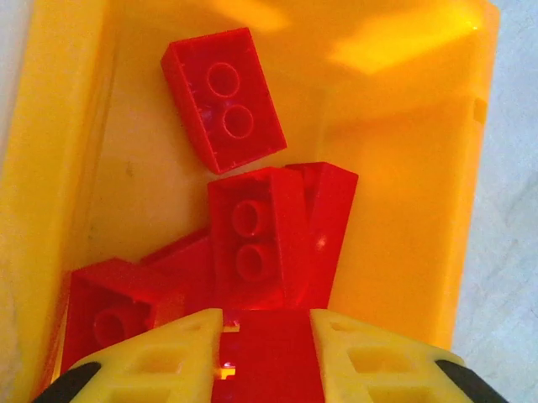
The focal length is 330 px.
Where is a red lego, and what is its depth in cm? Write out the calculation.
Position in the image: (213, 75)
Endpoints: (201, 37), (244, 164)
Size in pixels = √((244 − 201)² + (164 − 37)²) = 134 px
Physical size ≈ 4.8 cm
Depth = focal length × physical size ÷ size in pixels = 330 × 4.8 ÷ 134 = 11.8 cm
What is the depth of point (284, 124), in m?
0.159
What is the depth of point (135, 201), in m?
0.131
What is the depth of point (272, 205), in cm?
11.2
